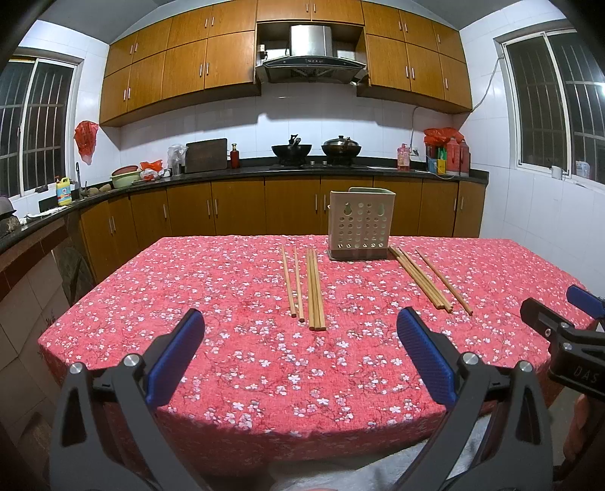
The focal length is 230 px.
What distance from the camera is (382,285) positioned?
0.376 meters

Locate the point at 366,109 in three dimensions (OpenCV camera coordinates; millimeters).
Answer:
(608, -1276, 1837)

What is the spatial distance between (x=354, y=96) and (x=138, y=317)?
2256 mm

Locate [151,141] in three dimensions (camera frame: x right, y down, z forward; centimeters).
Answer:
(-152.3, -106.0, 181.4)

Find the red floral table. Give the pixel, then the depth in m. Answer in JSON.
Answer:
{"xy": [235, 359], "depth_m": 0.229}

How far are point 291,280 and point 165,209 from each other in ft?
5.031

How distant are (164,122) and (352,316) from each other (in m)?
2.433

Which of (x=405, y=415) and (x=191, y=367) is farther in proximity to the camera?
(x=191, y=367)

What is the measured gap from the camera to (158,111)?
5.388ft

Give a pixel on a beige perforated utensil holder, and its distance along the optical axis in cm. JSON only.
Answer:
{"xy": [359, 226], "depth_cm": 45.3}

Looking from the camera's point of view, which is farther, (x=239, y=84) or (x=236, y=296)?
(x=239, y=84)

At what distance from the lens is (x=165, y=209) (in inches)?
59.72

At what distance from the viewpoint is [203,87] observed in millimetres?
1387

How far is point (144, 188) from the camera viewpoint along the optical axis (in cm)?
144.8

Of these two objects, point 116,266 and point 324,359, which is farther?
point 116,266

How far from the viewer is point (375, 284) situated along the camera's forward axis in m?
0.380

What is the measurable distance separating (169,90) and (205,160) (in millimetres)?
755

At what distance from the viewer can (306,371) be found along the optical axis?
0.714 ft

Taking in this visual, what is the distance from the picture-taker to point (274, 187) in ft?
4.978
